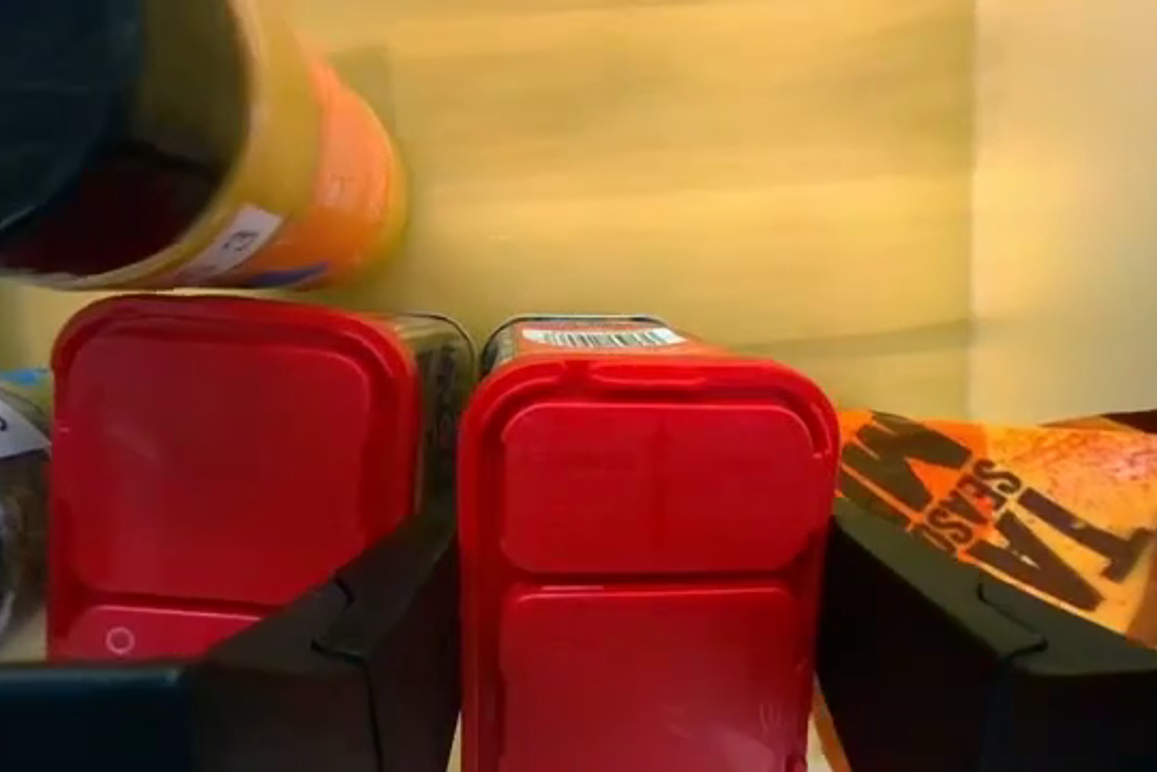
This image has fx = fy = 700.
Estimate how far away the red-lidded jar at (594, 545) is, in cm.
8.1
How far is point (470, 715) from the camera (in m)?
0.080
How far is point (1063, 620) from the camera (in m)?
0.065
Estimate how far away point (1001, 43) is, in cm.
16.6
